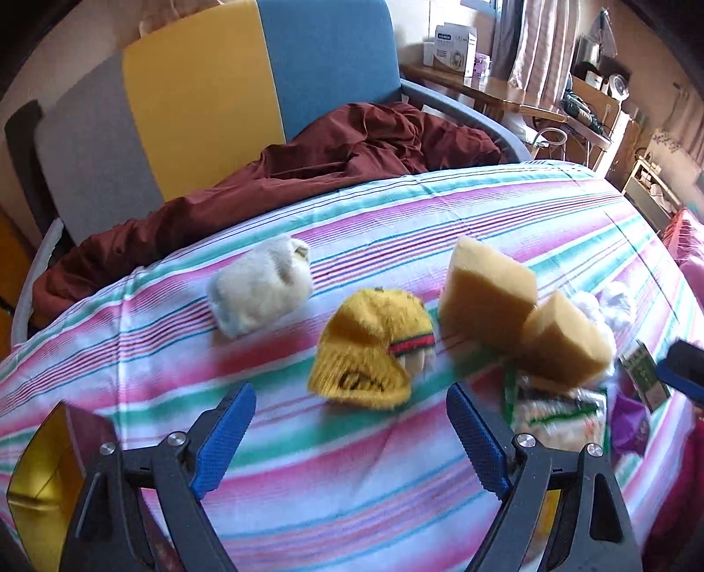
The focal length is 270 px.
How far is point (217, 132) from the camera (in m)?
0.521
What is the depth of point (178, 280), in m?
0.210
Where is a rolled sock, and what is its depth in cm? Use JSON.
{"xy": [258, 290], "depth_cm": 16.2}
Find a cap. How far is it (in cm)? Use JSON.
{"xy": [369, 347], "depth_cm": 13.5}
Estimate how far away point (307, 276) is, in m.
0.178
